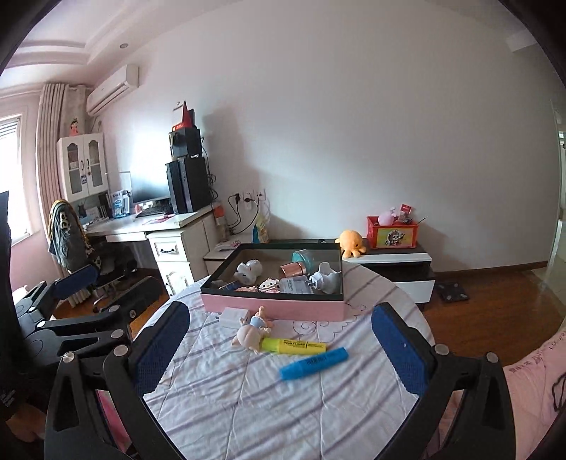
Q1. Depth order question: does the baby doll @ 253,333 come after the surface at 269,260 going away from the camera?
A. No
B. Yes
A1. A. No

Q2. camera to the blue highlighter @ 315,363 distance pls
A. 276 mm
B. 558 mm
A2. A. 276 mm

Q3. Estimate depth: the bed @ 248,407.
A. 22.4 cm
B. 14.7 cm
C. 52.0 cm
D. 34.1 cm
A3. A. 22.4 cm

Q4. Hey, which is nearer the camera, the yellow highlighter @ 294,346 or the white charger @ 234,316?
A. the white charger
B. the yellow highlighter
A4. B. the yellow highlighter

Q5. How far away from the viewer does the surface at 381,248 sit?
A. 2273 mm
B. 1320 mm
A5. B. 1320 mm

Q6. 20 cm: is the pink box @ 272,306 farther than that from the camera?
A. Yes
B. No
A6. A. Yes

